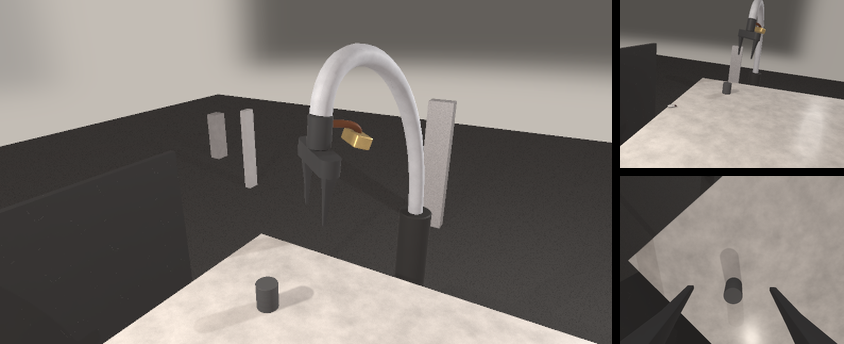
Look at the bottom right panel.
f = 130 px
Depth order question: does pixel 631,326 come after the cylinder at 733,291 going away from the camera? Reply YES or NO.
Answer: YES
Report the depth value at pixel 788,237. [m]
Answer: Maybe 0.312 m.
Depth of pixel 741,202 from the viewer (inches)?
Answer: That's 11.6 in.
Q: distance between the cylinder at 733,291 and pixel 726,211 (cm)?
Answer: 18.5 cm
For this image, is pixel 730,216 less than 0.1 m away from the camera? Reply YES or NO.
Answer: NO
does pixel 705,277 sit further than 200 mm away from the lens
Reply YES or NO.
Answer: YES
